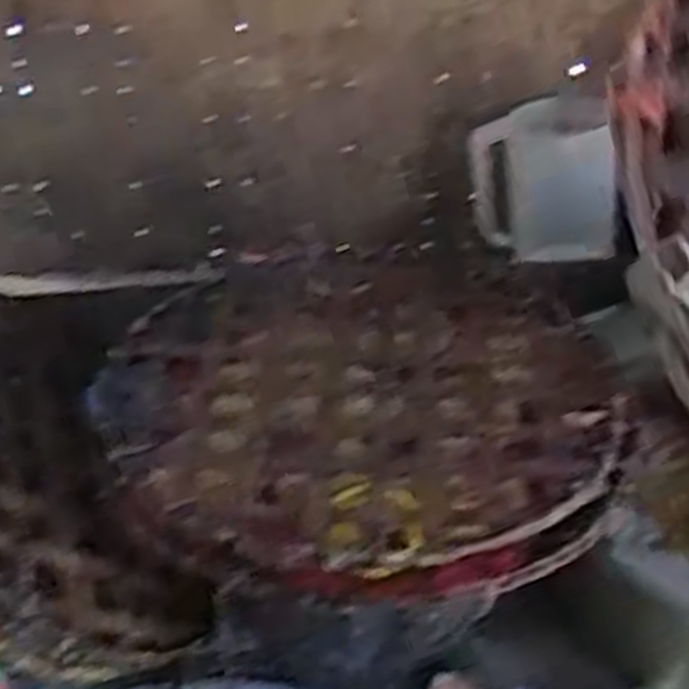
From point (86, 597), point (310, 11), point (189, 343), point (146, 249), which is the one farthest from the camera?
point (146, 249)

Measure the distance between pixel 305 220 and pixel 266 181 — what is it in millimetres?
60

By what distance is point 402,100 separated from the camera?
3.685 feet

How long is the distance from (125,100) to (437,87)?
1.057ft

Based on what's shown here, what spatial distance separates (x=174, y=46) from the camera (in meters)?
1.096

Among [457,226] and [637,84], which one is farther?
[457,226]

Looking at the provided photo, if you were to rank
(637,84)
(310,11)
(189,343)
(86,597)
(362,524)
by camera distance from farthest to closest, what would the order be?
(310,11) → (189,343) → (86,597) → (362,524) → (637,84)

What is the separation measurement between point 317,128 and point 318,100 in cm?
2.9

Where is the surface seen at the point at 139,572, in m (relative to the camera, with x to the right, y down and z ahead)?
(-0.154, 0.171, 0.803)

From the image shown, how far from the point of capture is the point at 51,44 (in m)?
1.083

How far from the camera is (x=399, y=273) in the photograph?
902 mm

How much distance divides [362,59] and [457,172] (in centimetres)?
15.6

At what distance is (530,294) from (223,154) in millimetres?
418

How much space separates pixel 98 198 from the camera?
1173mm

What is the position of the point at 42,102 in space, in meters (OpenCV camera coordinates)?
(-0.312, -0.250, 1.114)

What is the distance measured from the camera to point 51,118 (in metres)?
1.125

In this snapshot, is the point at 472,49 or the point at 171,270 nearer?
the point at 472,49

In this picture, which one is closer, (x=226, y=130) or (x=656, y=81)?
(x=656, y=81)

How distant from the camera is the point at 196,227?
3.911ft

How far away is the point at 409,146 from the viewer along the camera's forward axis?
1146mm

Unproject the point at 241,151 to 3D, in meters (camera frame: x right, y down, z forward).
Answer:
(-0.110, -0.204, 1.154)

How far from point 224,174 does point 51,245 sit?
21.4cm

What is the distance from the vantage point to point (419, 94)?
112.1cm
